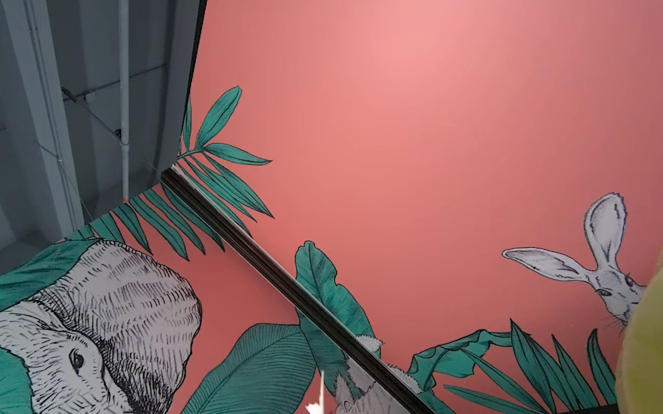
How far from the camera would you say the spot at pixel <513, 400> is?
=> 0.691 m
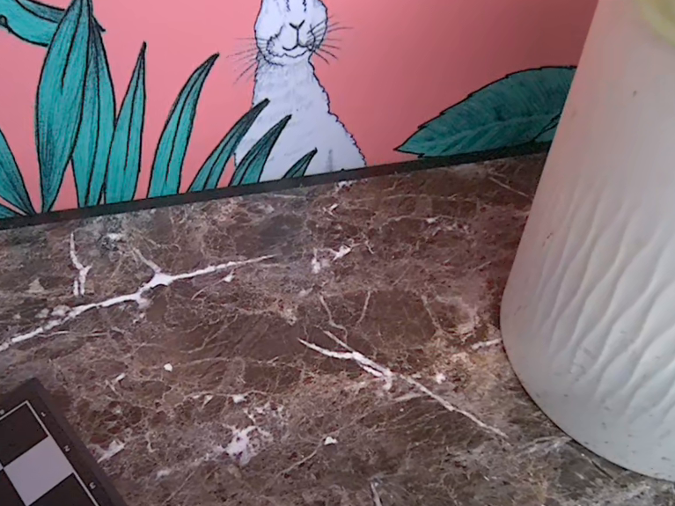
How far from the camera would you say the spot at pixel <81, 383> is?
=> 0.432 m
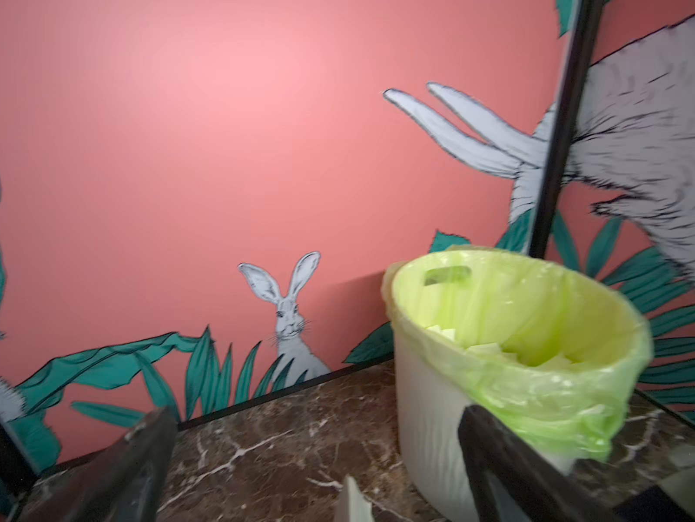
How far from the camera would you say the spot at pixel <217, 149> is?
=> 0.457 m
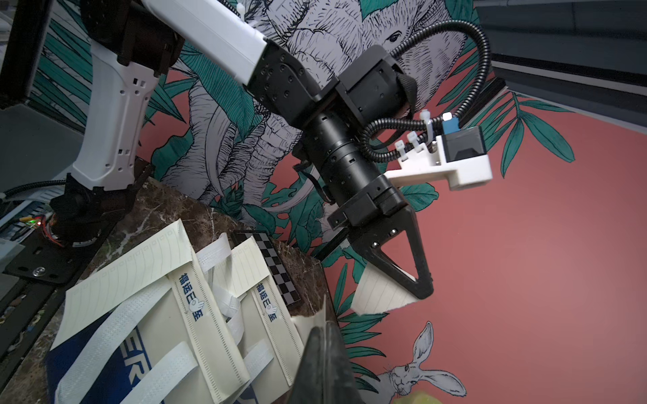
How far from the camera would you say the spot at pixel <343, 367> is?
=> 0.070 m
